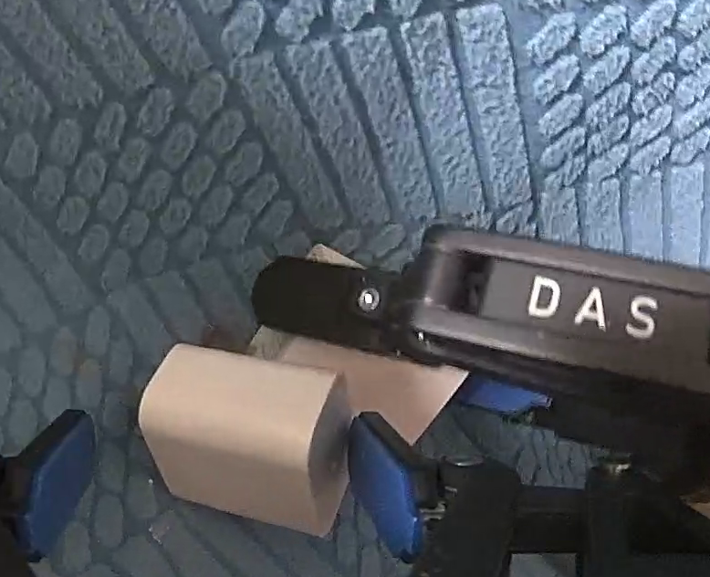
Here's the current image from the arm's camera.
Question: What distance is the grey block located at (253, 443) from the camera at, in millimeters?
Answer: It's 146 mm away.

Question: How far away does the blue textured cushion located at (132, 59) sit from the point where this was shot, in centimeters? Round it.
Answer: It's roughly 13 cm from the lens.

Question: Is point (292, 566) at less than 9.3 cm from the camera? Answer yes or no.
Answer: No.

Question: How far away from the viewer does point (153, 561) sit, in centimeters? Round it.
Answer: 17 cm.

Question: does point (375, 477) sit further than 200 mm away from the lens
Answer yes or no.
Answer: No.

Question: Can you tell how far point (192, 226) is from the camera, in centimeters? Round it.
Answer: Looks like 18 cm.

